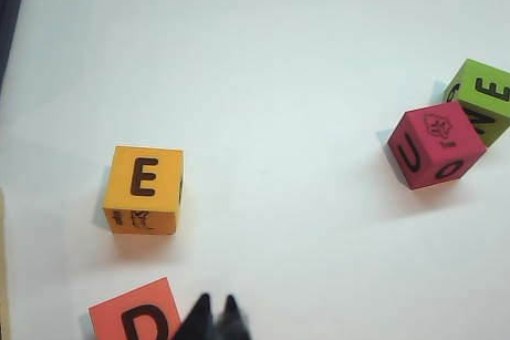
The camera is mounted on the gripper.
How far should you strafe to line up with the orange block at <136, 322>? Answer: Probably 7.1 centimeters left.
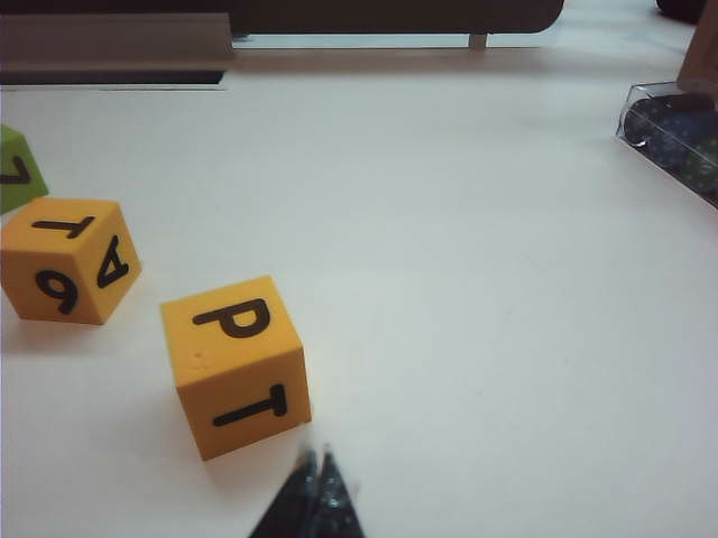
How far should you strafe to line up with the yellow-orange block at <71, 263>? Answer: Probably 14.4 centimeters left.
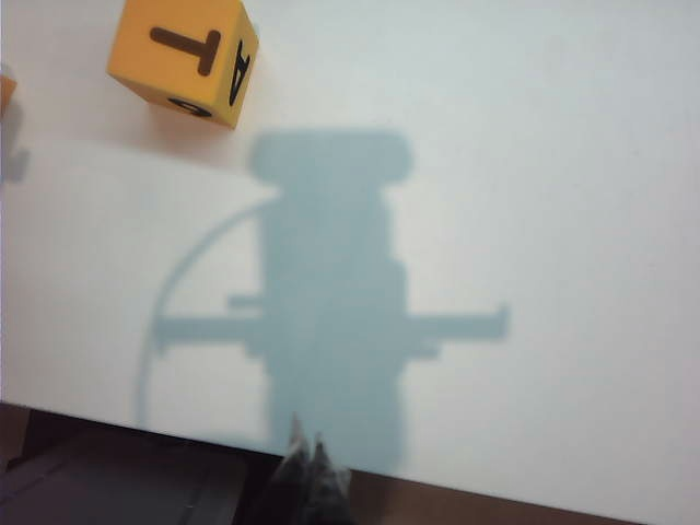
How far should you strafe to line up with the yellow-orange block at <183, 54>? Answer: Probably 7.4 centimeters left.
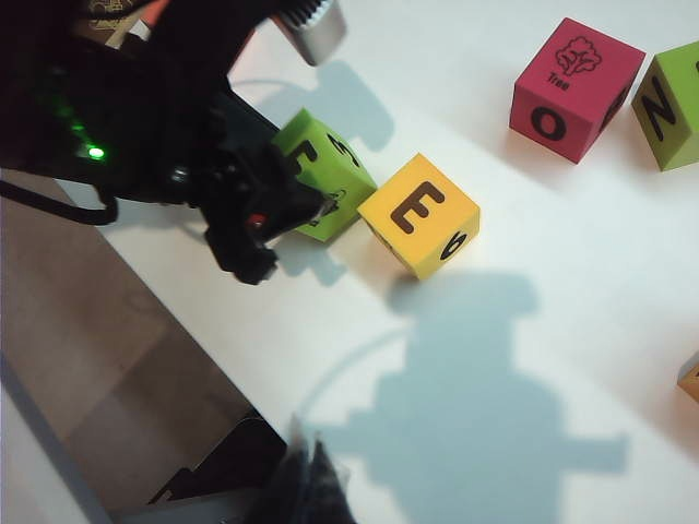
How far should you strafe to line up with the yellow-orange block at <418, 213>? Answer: Probably 4.1 centimeters right.
